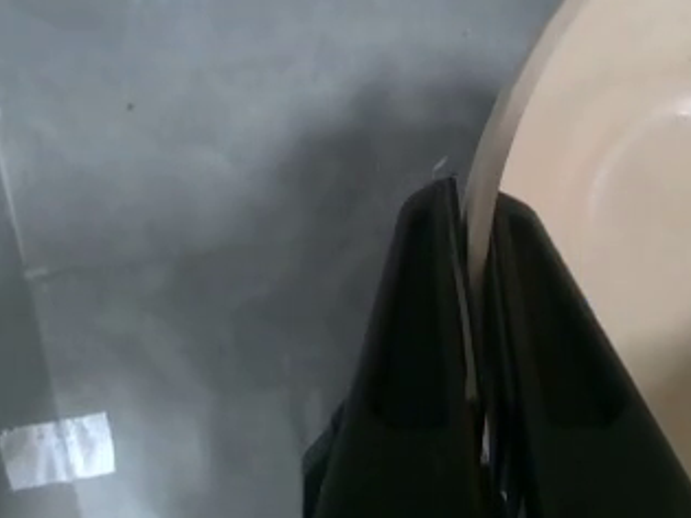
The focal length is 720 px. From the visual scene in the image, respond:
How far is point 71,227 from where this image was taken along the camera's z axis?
644mm

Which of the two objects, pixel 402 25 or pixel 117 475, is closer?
pixel 402 25

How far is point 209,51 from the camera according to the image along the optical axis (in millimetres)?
610

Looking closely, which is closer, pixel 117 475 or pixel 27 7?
pixel 27 7

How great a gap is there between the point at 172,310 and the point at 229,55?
0.749ft

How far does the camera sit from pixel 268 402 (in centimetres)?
67.7

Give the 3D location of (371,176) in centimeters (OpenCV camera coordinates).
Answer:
(2.4, -7.2, 63.2)

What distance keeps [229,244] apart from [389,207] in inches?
5.69

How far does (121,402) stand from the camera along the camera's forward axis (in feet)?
2.227

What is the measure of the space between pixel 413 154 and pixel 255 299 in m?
0.191

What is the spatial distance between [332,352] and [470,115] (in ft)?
0.811

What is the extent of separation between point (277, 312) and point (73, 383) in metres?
0.194

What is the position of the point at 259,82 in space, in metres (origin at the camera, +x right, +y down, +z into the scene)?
(-0.071, -0.150, 0.616)

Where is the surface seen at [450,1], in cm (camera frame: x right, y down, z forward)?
(9.0, -21.8, 59.9)

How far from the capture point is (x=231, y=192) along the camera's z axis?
0.636 m

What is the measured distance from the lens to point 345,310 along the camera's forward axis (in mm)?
658

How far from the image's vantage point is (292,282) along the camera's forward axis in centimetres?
65.3

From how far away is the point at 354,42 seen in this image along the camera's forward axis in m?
0.607

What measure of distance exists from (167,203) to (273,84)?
5.39 inches

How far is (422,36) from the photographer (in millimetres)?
606
